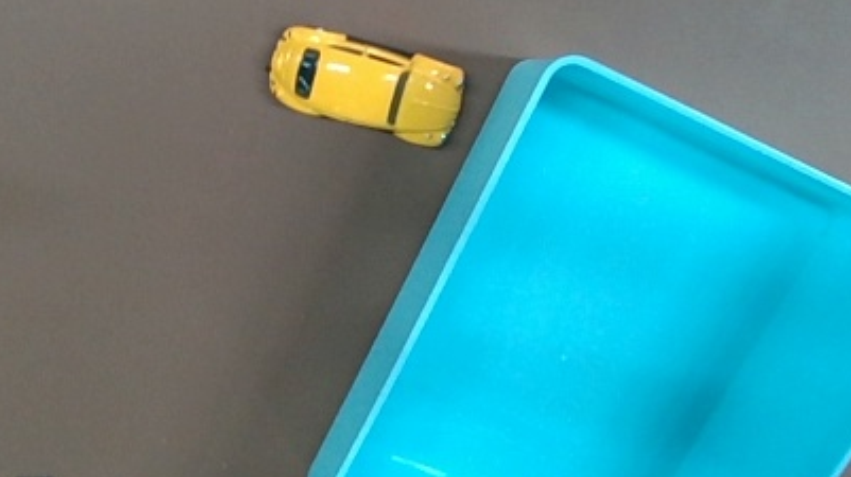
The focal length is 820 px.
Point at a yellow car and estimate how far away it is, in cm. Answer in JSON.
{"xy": [325, 73], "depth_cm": 43.3}
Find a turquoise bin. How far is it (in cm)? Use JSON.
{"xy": [652, 316], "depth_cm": 50.7}
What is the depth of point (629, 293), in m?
0.503
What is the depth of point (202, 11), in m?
0.453
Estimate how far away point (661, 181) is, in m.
0.486
